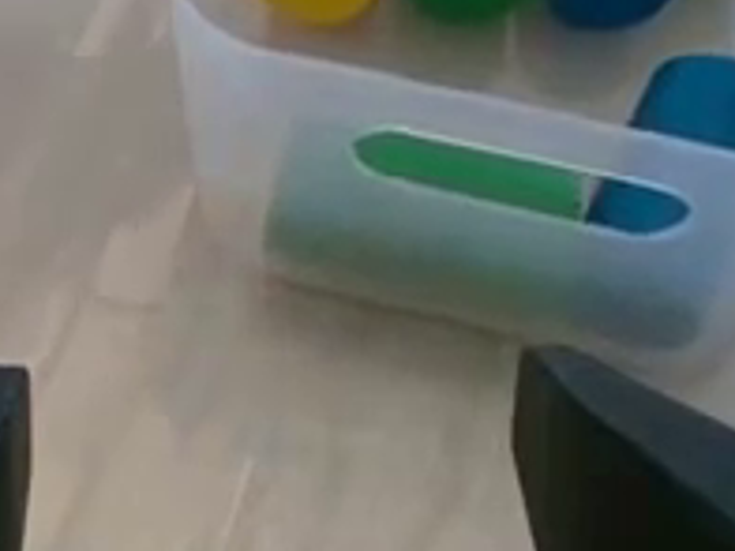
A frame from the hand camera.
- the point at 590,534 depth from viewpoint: 97 millimeters
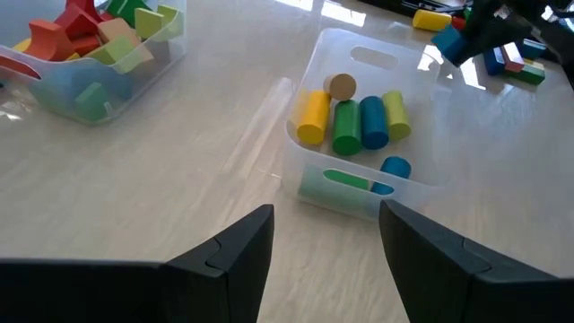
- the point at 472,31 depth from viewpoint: 378 millimeters
